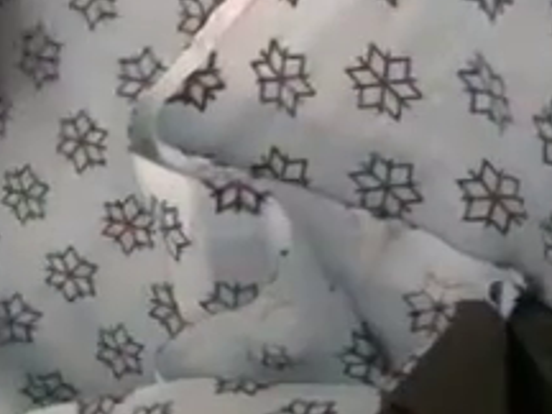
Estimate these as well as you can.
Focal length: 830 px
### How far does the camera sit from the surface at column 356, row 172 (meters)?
Estimated at 0.111 meters.

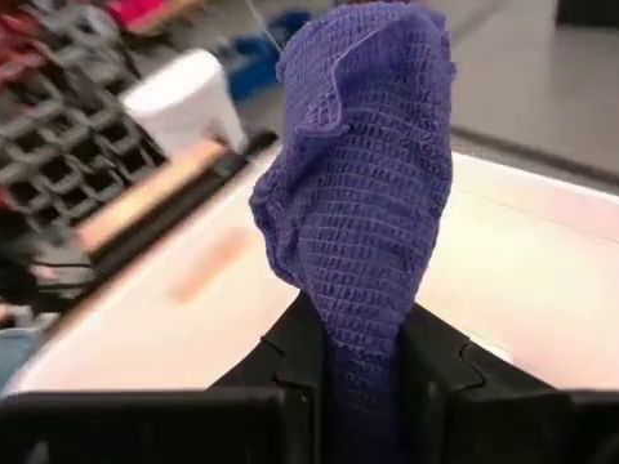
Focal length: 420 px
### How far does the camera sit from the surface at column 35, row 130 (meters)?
Estimated at 1.791 meters.

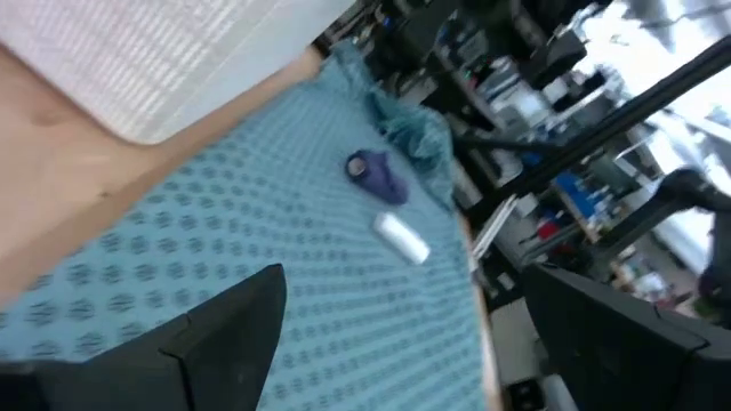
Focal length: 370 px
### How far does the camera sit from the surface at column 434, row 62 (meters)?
Estimated at 1.081 meters.

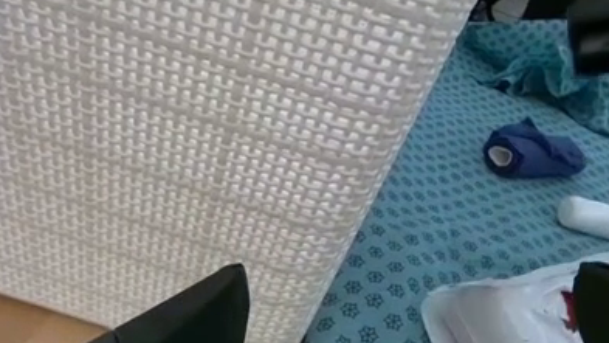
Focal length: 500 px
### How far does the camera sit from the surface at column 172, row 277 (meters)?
Estimated at 0.194 meters.

